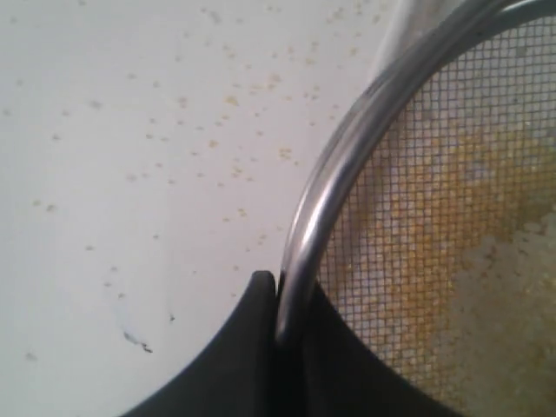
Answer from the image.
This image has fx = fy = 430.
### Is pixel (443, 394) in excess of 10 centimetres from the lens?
Yes

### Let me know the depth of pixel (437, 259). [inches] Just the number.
6.8

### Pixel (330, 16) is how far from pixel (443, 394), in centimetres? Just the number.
16.2

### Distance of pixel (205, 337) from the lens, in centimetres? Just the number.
17.7

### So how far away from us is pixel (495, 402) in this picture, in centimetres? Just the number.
18.1

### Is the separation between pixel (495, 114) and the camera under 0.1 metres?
No

